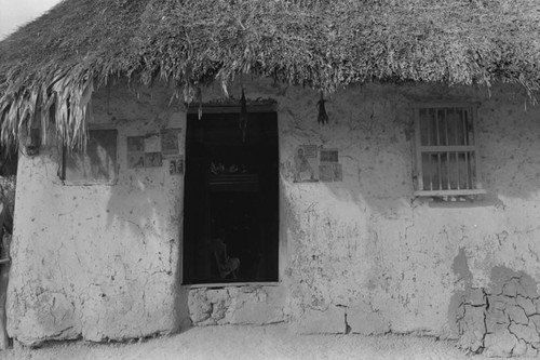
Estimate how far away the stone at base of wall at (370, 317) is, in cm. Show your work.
Opposite edges: (346, 320), (388, 320)
Actual span ≈ 38.3 cm
Span in pixels = 388 − 346 = 42 px
Focal length ≈ 500 px
Distance = focal length × actual span ÷ span in pixels = 500 × 38.3 ÷ 42 = 456.0 cm
